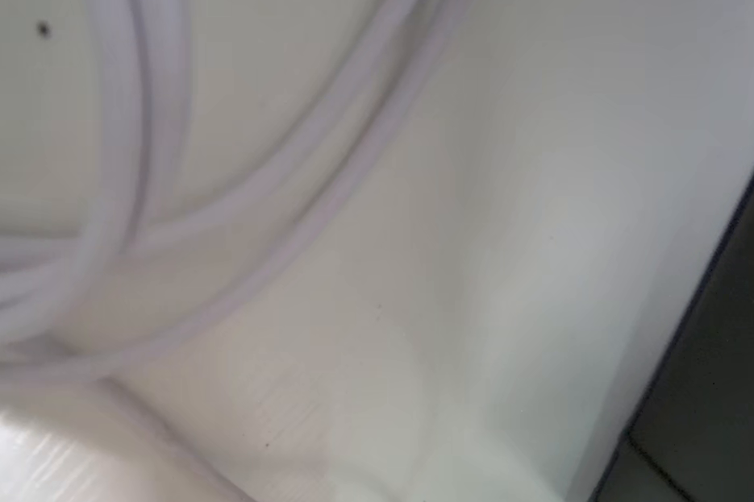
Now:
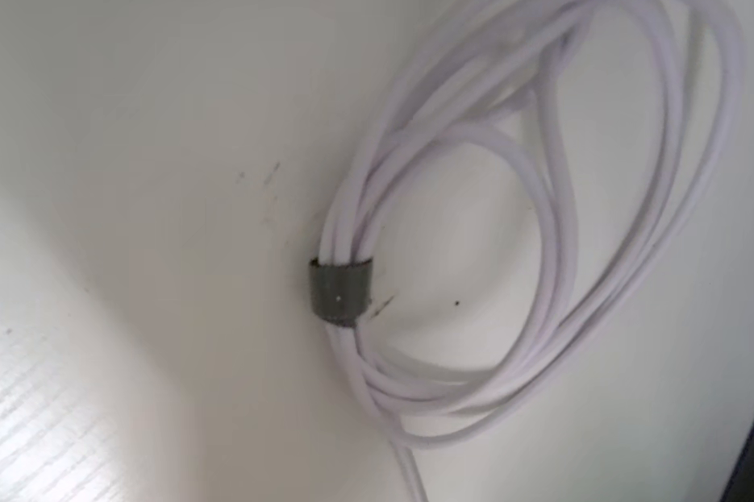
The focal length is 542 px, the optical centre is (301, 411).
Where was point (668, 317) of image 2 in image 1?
out of view
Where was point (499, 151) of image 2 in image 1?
out of view
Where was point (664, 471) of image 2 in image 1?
[612, 267]
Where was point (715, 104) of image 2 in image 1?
out of view
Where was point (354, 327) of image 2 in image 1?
out of view
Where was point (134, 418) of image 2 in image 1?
out of view
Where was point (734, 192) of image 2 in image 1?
out of view
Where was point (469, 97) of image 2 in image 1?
out of view
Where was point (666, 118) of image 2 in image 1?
out of view
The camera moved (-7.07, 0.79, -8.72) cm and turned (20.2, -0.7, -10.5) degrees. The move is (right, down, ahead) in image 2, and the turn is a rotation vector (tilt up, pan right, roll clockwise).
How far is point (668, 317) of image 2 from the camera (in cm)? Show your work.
Same point in image 1: out of view, so can't triangulate
Depth ≈ 19.5 cm
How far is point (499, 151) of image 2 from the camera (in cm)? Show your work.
Same point in image 1: out of view, so can't triangulate
Depth ≈ 13.6 cm
